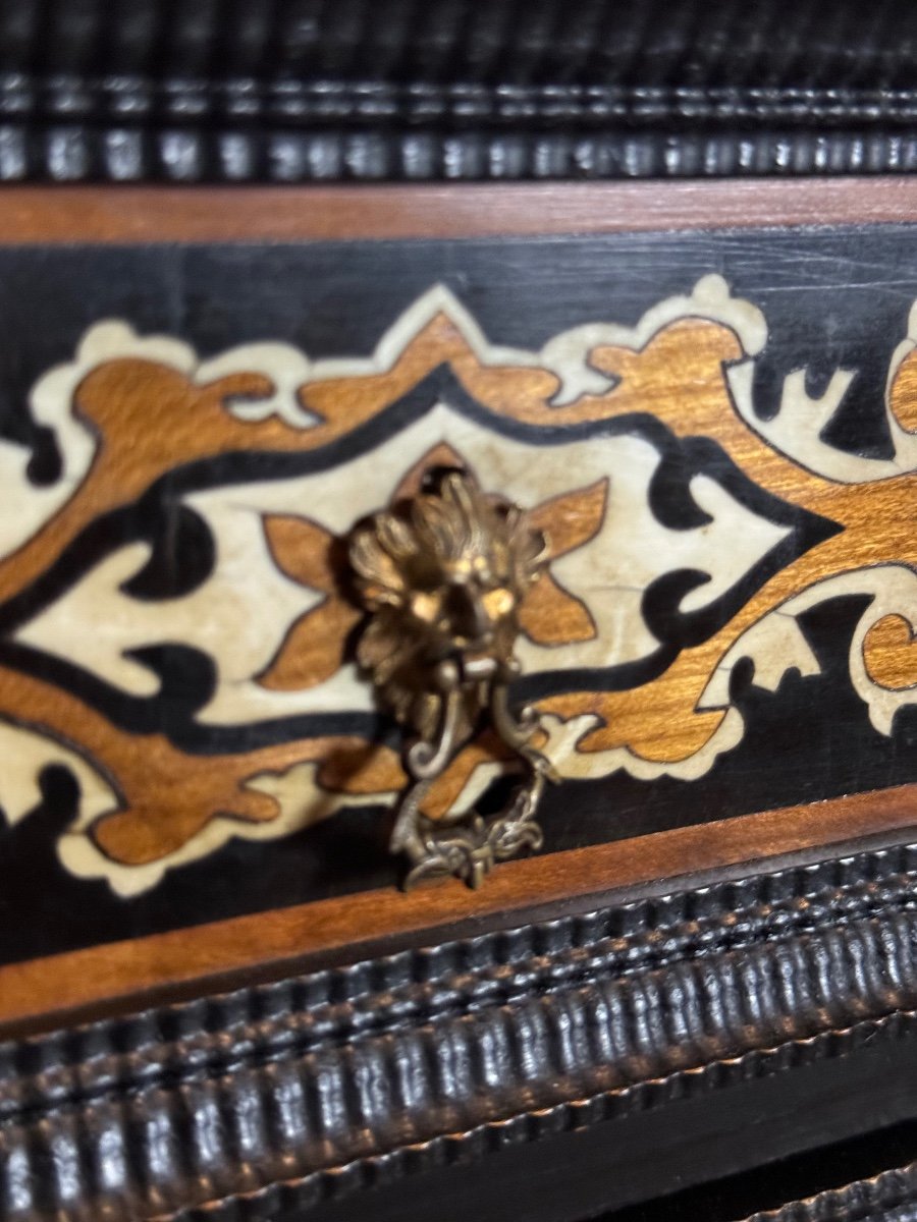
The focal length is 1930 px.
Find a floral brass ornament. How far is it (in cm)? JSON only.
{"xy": [452, 656], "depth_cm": 28.7}
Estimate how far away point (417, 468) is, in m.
0.293
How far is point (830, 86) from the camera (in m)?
0.297
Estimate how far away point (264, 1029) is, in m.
0.304
